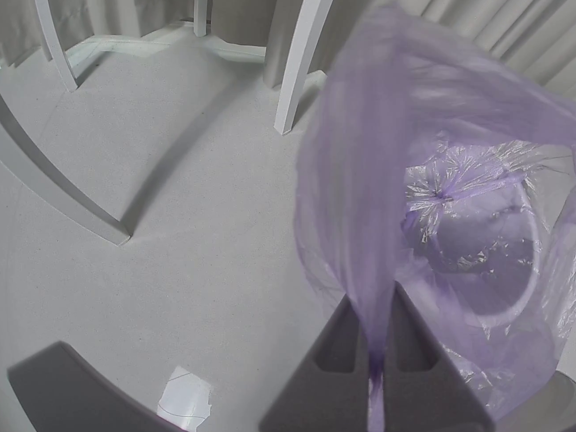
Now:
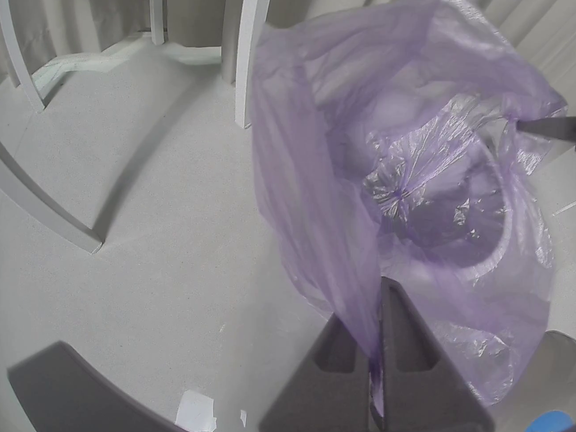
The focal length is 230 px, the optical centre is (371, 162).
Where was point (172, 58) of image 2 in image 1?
[212, 52]
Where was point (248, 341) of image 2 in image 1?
[268, 346]
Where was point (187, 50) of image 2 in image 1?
[229, 46]
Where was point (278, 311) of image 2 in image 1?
[300, 321]
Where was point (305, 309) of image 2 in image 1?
[326, 322]
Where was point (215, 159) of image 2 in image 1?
[251, 163]
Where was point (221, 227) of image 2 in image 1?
[252, 233]
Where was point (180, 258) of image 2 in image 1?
[208, 259]
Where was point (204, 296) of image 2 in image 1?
[229, 299]
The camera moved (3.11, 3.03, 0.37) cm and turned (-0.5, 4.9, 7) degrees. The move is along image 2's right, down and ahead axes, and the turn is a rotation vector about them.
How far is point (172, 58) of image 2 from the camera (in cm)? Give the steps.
Match in image 1: (212, 52)
Lens distortion: too large to triangulate
Depth by eye ≈ 41.3 cm
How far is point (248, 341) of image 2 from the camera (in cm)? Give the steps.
Match in image 1: (268, 346)
Lens distortion: too large to triangulate
Depth by eye ≈ 22.8 cm
